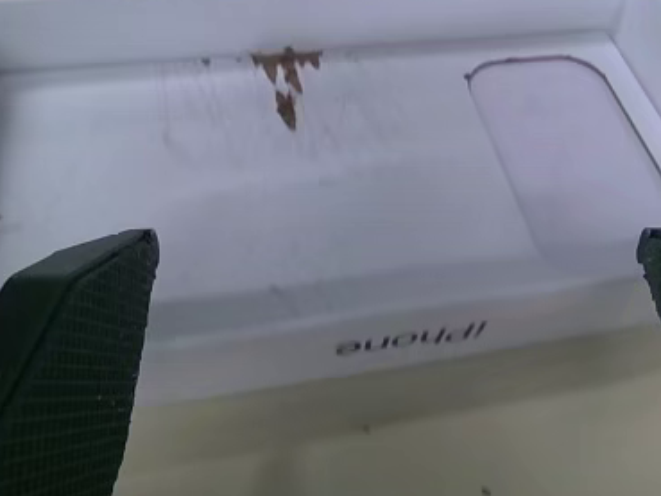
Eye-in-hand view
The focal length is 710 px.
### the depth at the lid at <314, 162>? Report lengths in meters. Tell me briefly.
It's about 0.172 m away.

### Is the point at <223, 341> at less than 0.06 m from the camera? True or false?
False

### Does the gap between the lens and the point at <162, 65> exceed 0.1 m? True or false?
True

